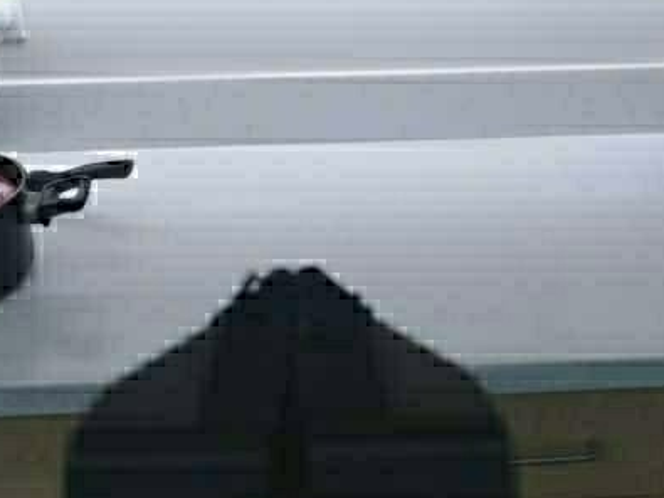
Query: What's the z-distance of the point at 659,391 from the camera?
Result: 37.1 inches
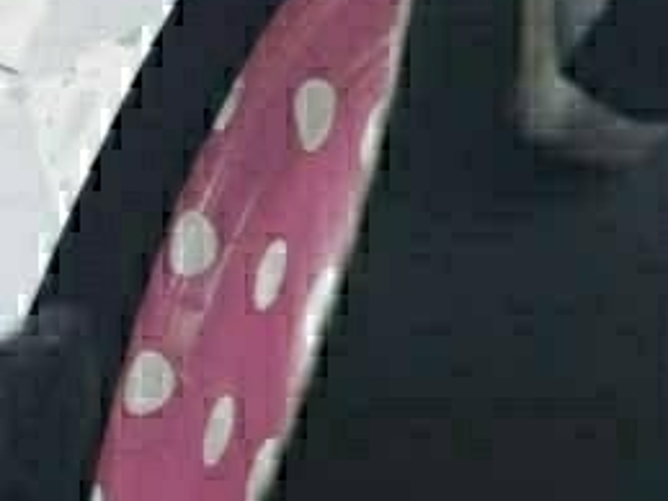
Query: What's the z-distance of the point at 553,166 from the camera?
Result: 8.7 inches
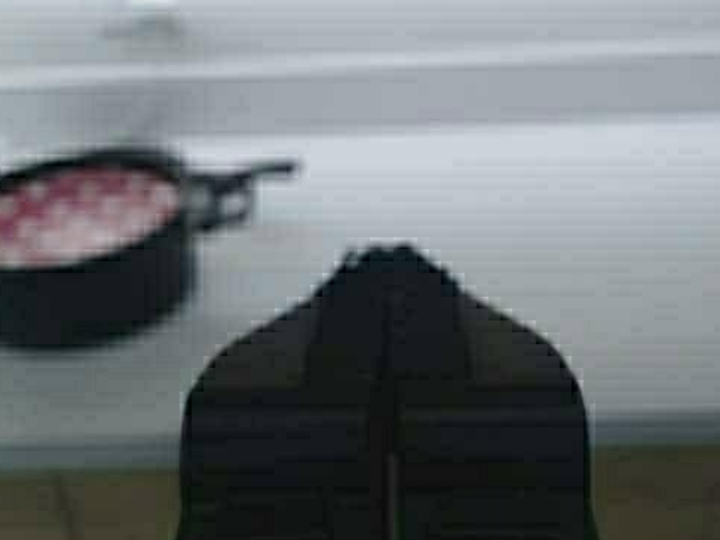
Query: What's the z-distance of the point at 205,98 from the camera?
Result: 47.4 inches
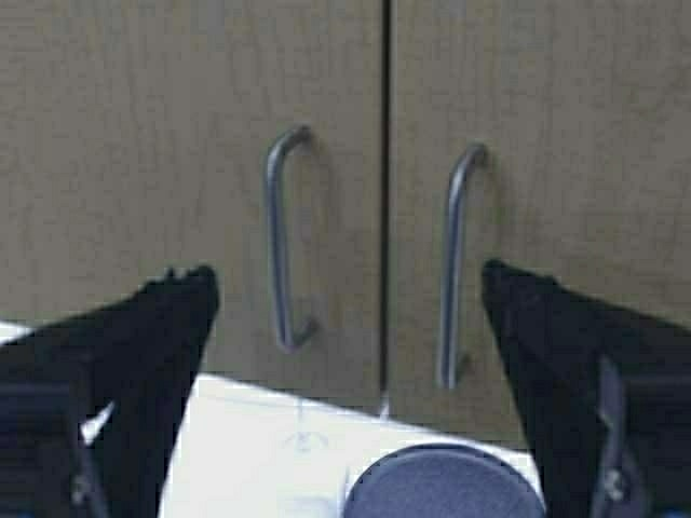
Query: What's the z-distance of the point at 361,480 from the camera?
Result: 26.3 inches
